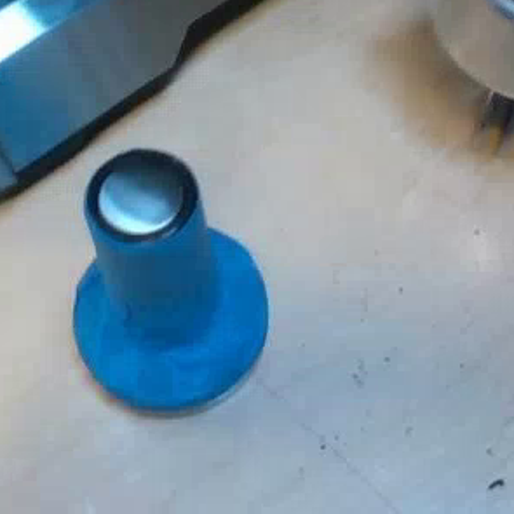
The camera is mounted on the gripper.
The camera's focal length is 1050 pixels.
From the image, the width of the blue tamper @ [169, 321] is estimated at 47 mm.
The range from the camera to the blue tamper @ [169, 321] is 245 mm.
